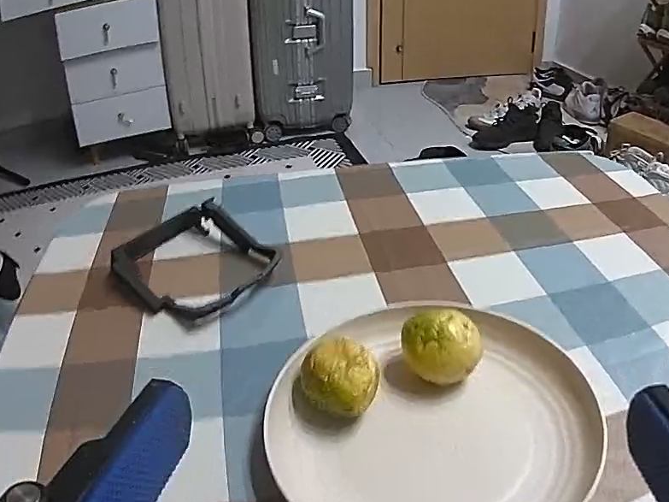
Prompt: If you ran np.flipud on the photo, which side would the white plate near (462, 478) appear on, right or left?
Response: Right.

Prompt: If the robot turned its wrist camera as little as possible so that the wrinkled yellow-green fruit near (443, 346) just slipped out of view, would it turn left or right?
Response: Left.

